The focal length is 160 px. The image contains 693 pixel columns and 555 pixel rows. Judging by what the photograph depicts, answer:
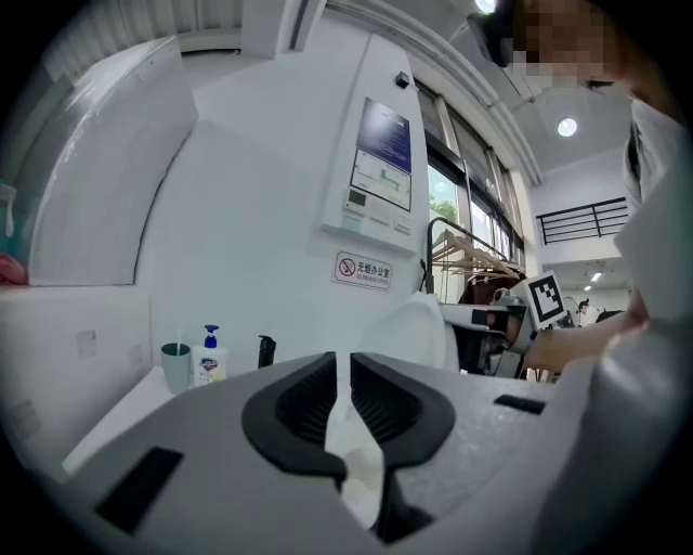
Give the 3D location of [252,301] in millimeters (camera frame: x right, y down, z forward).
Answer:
(-288, 87, 472)

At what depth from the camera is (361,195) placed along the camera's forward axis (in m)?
0.59

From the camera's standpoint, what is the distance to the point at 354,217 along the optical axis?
572mm

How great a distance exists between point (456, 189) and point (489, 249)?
3.492 feet

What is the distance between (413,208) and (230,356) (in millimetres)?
926

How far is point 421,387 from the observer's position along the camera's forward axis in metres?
0.06

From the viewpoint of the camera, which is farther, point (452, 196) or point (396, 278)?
point (452, 196)

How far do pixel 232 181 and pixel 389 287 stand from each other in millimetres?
720

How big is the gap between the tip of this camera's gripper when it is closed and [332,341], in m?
0.50

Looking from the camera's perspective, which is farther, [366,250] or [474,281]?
[474,281]

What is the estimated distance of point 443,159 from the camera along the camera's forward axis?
4.440 feet

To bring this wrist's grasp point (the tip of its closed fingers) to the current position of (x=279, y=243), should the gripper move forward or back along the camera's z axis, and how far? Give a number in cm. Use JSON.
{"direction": "forward", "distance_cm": 40.3}

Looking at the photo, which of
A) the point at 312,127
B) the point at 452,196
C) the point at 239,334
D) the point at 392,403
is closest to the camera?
the point at 392,403

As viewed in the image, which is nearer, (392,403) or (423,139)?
(392,403)

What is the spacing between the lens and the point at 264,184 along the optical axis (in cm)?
49.5

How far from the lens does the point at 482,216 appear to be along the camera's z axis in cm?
174.4

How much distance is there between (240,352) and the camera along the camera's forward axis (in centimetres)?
44.4

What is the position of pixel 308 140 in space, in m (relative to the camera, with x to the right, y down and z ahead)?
(-0.150, -0.555, 0.557)

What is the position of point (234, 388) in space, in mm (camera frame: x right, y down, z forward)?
(-47, 49, 54)

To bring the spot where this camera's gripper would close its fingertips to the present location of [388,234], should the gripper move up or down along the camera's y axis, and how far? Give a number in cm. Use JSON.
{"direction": "up", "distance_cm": 21.0}

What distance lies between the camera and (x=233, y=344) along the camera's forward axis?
0.44m

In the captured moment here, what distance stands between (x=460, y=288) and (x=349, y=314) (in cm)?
111.7

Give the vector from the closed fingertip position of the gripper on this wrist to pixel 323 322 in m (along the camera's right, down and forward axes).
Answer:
(-0.082, 0.116, 0.447)

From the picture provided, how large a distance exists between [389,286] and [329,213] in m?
0.38

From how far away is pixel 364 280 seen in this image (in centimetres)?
62.8

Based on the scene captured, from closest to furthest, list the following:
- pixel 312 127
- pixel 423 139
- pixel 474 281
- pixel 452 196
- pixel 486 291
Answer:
pixel 312 127 < pixel 423 139 < pixel 486 291 < pixel 474 281 < pixel 452 196

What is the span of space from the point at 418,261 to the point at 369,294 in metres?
0.28
